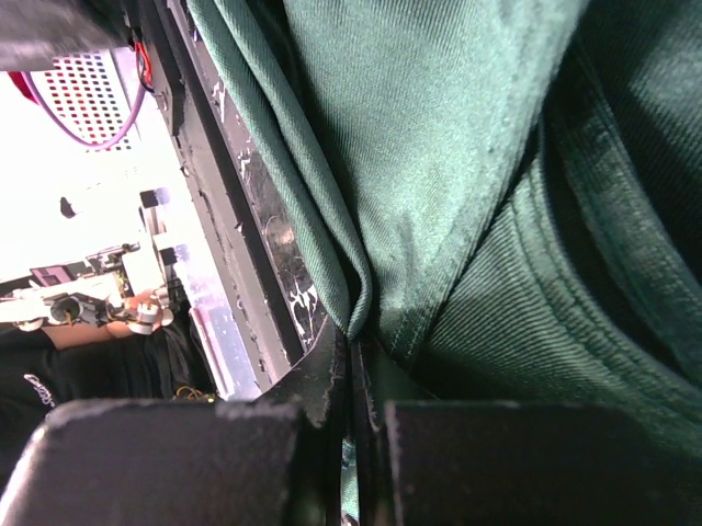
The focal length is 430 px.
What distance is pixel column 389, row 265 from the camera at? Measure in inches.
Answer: I'd estimate 4.2 in.
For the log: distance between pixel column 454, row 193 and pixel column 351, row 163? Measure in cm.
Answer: Straight line: 4.4 cm.
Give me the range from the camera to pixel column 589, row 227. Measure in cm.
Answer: It's about 6.5 cm away.
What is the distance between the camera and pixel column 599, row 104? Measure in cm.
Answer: About 6.1 cm.
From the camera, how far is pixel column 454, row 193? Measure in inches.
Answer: Looks like 3.0 in.
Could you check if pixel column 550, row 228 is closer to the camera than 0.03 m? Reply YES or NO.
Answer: NO
